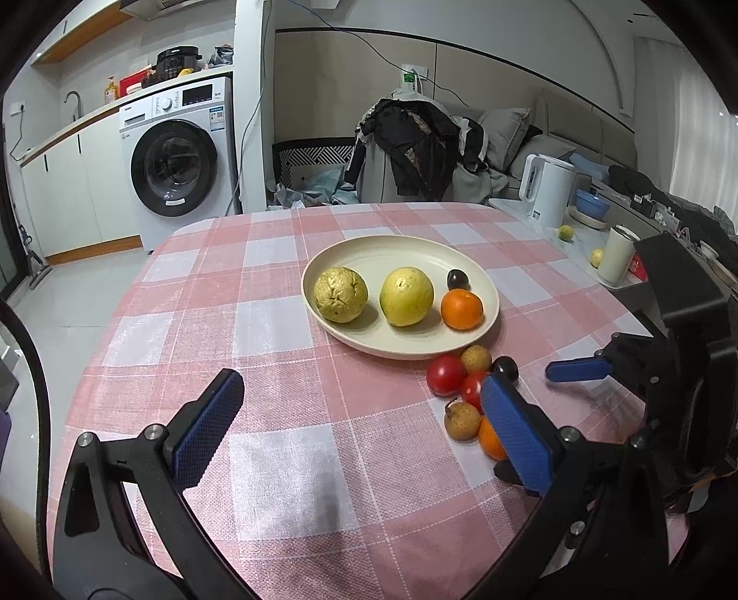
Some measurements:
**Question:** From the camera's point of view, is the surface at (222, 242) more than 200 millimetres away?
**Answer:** yes

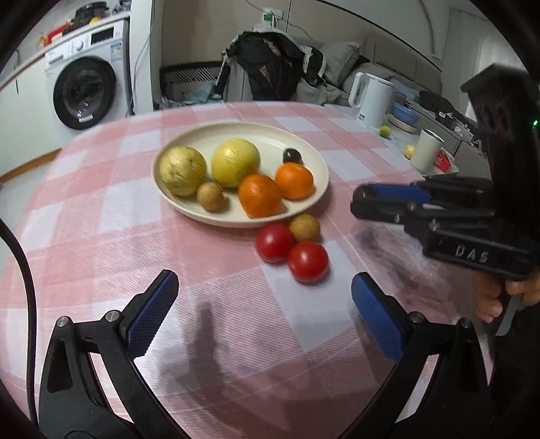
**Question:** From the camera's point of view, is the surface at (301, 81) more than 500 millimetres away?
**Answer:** yes

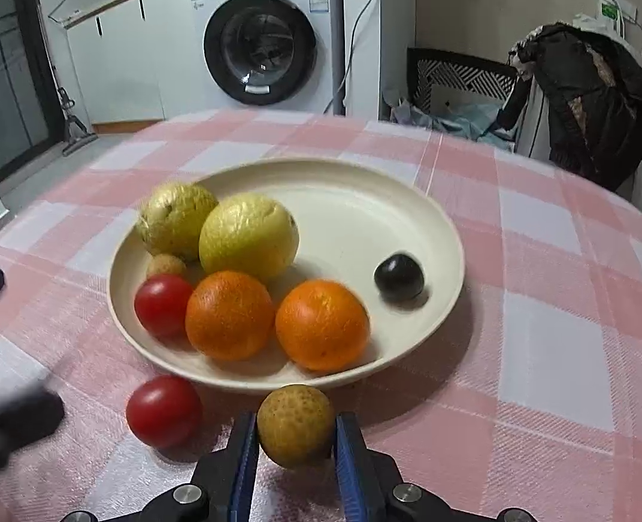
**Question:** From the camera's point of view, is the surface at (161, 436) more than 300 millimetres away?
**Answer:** no

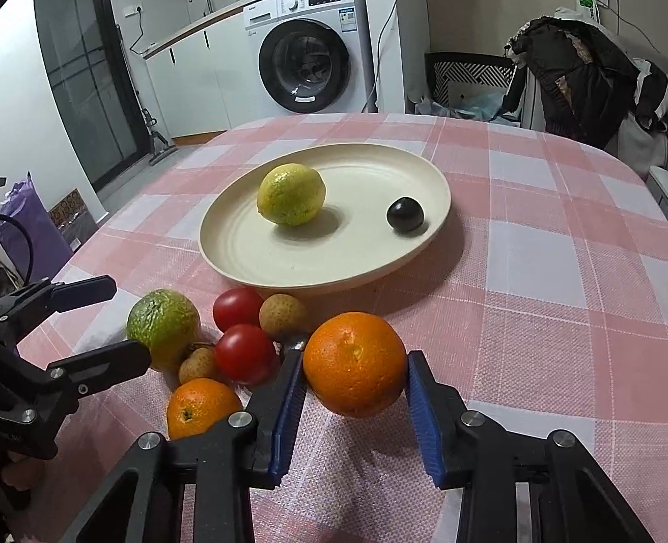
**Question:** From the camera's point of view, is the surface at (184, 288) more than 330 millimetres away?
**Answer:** no

